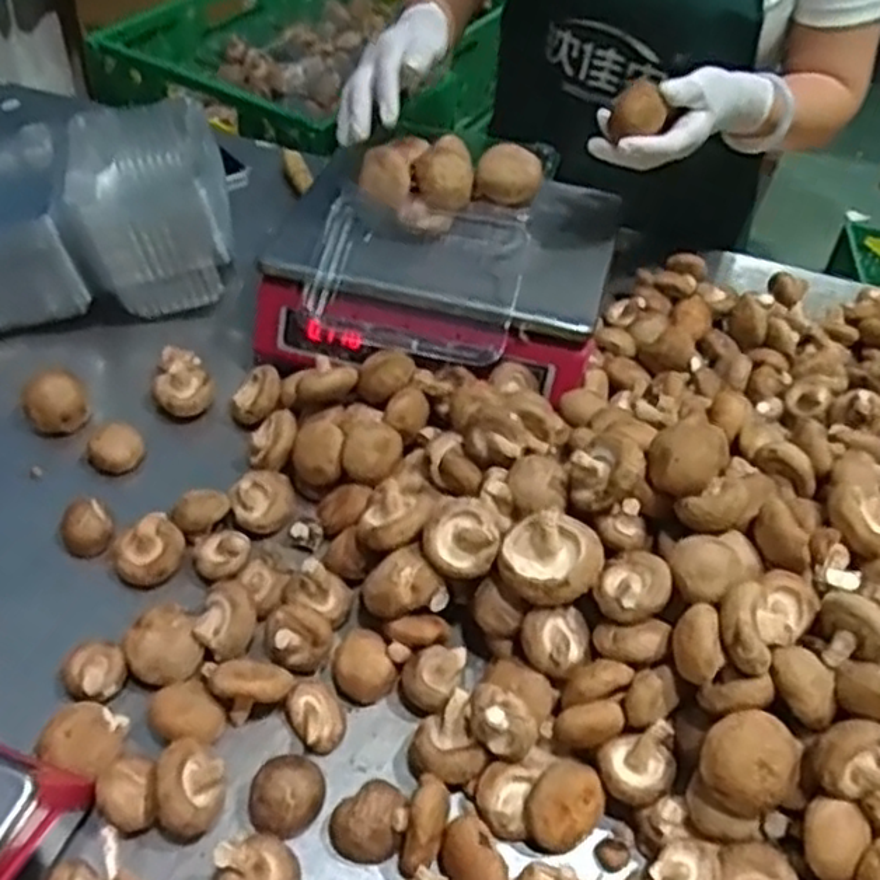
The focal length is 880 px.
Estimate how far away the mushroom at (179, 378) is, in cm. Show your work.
Edges: (183, 348), (183, 419)
Actual span ≈ 6.3 cm
Span in the image = 419 − 348 = 71 px
Depth = focal length × actual span / span in the image = 880 × 6.3 / 71 = 78.1 cm
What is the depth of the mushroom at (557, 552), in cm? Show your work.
Edges: (496, 558), (605, 557)
Actual span ≈ 7.1 cm
Span in the image = √((605 − 496)² + (558 − 557)²) = 109 px
Depth = focal length × actual span / span in the image = 880 × 7.1 / 109 = 57.3 cm
